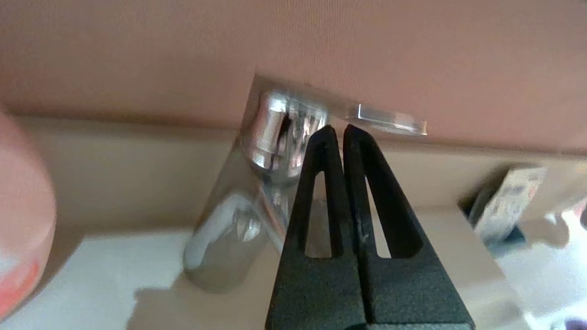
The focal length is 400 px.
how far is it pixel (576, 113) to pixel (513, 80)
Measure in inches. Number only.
5.6
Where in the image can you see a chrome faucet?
(256, 187)
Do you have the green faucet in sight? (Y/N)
N
